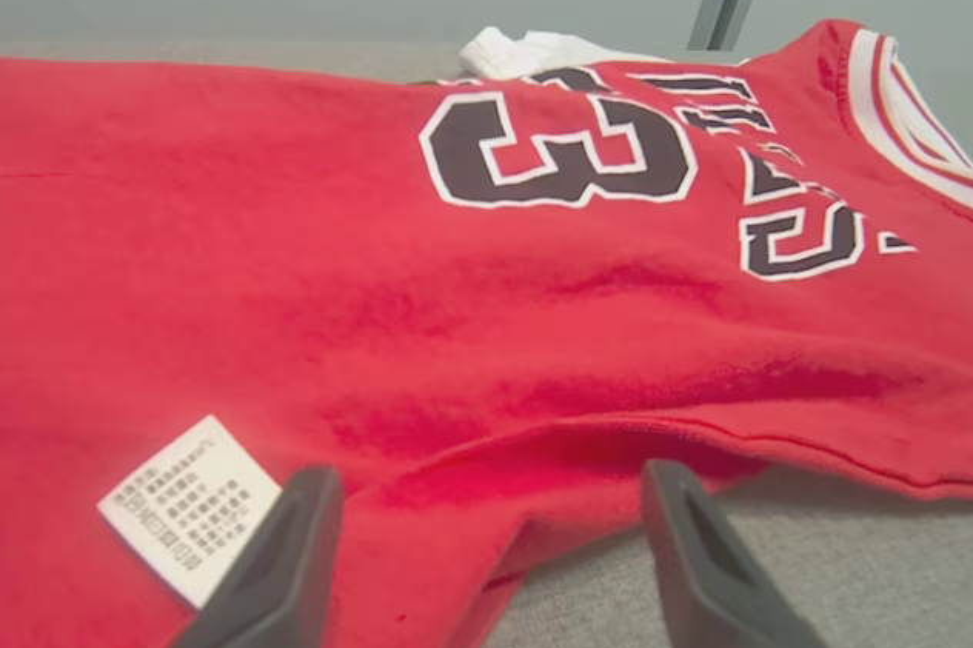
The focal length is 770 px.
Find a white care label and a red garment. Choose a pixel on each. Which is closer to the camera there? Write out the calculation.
White care label: at (187, 508), depth ≈ 13.8 cm
Red garment: at (494, 288), depth ≈ 18.9 cm
Compare the depths: 13.8 < 18.9
Answer: white care label
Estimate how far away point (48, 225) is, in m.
0.17
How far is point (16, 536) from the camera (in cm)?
13.1
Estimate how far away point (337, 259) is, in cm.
18.3
